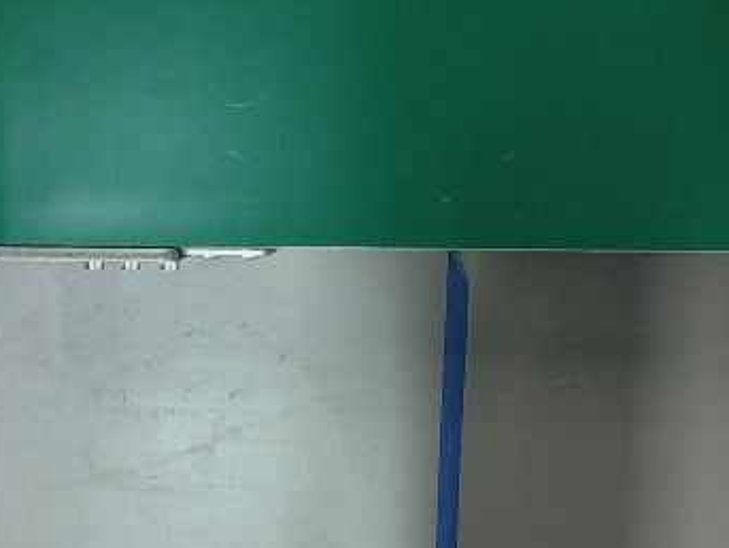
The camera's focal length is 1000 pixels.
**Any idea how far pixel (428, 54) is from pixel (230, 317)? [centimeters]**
16 centimeters

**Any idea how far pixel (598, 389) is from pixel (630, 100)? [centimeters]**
15 centimeters

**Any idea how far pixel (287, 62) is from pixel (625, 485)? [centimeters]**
25 centimeters

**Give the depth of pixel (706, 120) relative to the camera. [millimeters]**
367 millimeters

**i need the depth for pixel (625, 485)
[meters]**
0.46 meters

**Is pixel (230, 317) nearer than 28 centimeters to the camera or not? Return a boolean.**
false

